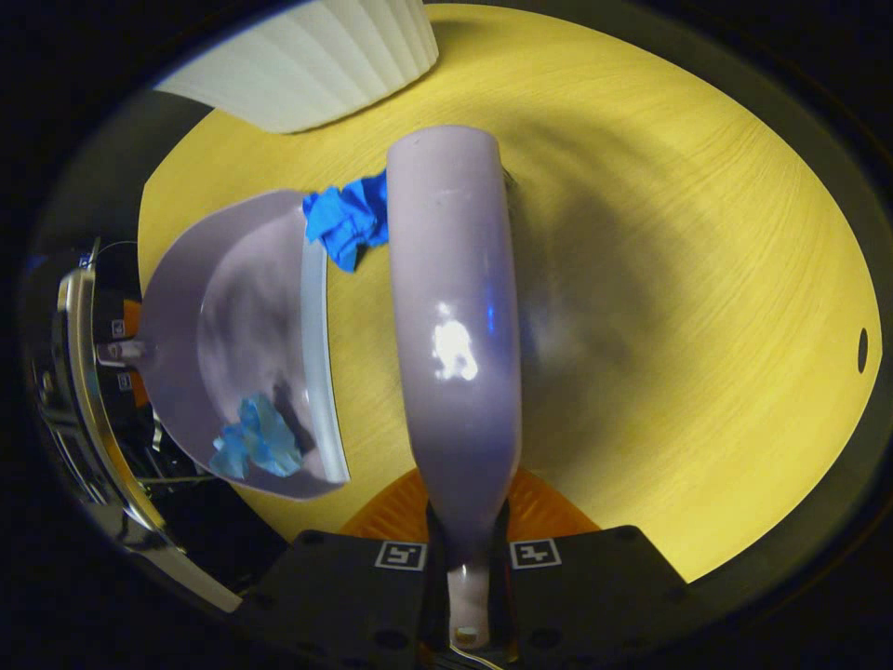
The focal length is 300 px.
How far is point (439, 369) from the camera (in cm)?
7.6
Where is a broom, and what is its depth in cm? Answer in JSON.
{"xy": [455, 307], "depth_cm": 7.3}
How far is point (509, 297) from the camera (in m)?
0.079
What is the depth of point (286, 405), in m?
0.181
